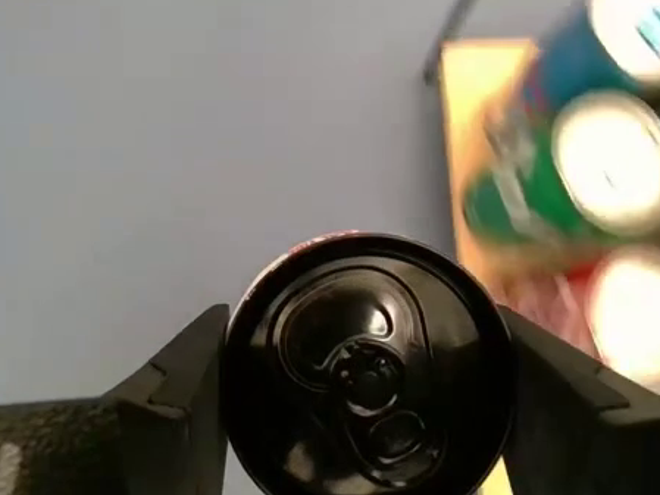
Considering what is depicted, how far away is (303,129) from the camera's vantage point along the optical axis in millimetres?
373

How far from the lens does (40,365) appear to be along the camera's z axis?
0.34 metres

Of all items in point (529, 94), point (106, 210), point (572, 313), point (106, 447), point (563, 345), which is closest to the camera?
point (106, 447)

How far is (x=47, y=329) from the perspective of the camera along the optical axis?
1.137 feet

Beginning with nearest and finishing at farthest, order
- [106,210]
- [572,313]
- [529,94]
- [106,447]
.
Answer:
[106,447], [572,313], [529,94], [106,210]

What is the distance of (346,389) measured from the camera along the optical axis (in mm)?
83

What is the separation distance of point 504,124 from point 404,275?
0.826 ft

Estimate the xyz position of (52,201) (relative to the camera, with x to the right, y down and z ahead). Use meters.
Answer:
(-0.212, -0.035, 0.354)

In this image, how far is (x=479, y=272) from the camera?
0.32m

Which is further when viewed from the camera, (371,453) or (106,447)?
(371,453)

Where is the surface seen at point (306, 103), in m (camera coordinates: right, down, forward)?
(-0.019, -0.113, 0.375)

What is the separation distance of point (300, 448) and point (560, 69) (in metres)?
0.23

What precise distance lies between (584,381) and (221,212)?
0.32 metres

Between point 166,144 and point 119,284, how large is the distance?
4.42 inches

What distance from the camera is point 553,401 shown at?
66 millimetres

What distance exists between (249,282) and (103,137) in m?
0.16

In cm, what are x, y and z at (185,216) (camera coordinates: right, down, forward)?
(-11.0, -2.4, 36.0)

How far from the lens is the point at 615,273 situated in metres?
0.21

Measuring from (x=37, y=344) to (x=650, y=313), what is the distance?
382 mm

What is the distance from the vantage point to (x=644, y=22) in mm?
199

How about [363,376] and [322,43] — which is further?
[322,43]

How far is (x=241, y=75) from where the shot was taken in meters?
0.37

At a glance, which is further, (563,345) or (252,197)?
(252,197)
